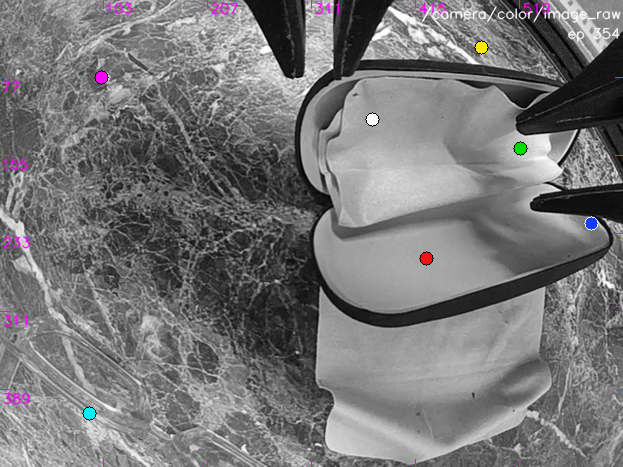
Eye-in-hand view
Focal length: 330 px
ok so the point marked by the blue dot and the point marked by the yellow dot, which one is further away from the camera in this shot point marked by the yellow dot
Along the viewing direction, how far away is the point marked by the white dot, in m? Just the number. 0.123
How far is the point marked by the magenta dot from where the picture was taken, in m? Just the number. 0.130
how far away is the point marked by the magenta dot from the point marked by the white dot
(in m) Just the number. 0.135
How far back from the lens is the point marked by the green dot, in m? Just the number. 0.138
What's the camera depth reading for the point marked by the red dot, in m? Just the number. 0.130
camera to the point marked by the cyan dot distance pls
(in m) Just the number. 0.119
